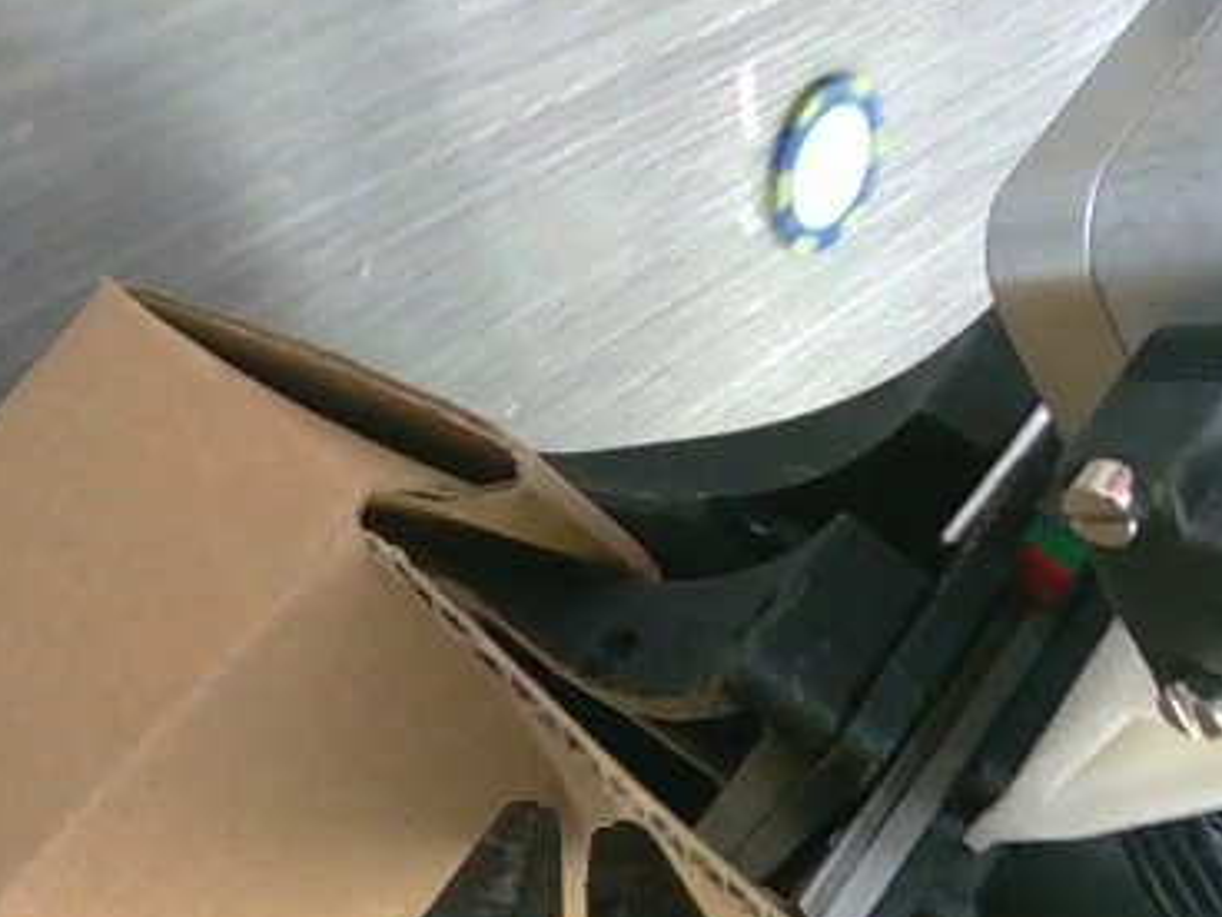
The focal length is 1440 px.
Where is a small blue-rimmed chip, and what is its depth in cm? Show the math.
Pixel: (831, 147)
Endpoints: (804, 252), (849, 75)
Size in pixels = √((849 − 804)² + (252 − 75)²) = 183 px
Real size ≈ 4.0 cm
Depth = focal length × real size / size in pixels = 1440 × 4.0 / 183 = 31.5 cm
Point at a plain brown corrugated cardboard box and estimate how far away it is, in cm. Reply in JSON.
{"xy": [137, 745], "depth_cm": 14.0}
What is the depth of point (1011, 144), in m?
0.396
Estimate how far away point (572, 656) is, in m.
0.162
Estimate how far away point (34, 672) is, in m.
0.154
